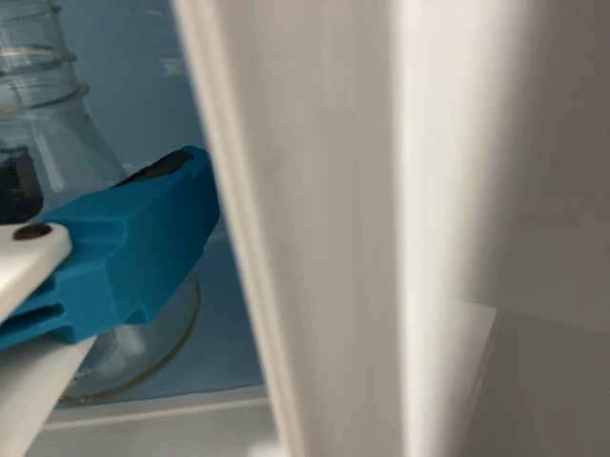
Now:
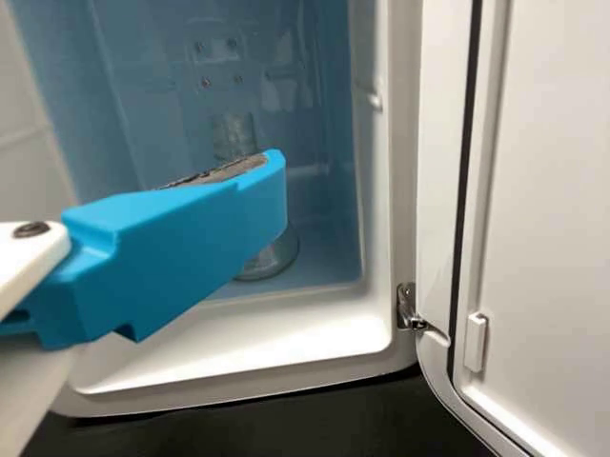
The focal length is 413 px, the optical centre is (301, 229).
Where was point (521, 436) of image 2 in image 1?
out of view
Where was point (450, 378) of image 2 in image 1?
out of view
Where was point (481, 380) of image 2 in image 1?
out of view
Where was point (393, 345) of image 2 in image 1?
out of view
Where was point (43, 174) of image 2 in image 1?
out of view
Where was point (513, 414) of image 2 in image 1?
out of view
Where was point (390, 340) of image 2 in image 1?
out of view
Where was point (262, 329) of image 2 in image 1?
out of view
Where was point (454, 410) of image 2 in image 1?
out of view
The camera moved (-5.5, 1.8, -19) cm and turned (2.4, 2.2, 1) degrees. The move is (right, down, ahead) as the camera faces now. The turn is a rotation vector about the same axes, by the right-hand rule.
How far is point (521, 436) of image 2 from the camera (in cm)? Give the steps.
In image 1: out of view, so can't triangulate
Depth ≈ 20.7 cm
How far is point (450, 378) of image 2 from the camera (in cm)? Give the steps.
In image 1: out of view, so can't triangulate
Depth ≈ 24.3 cm
